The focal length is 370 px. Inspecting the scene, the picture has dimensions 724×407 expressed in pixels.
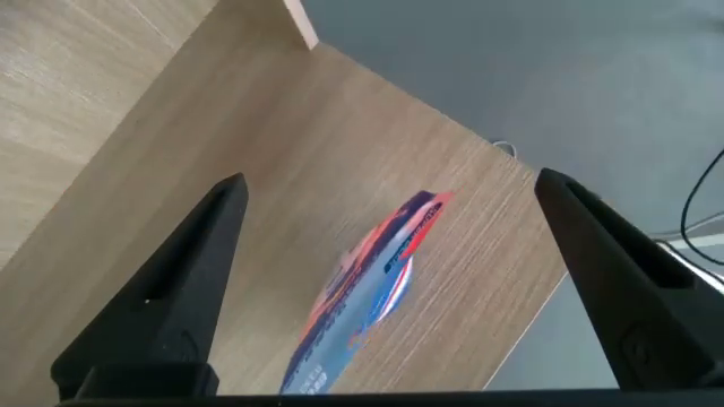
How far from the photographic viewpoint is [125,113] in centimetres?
39.9

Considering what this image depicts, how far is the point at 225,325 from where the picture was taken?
1.125 feet

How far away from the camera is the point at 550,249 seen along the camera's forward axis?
1.053 feet

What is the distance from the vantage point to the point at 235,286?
1.150 feet

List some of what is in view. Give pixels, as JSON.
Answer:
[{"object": "pouch", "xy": [368, 282]}]

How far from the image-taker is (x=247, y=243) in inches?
14.11

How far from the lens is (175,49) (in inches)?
16.35
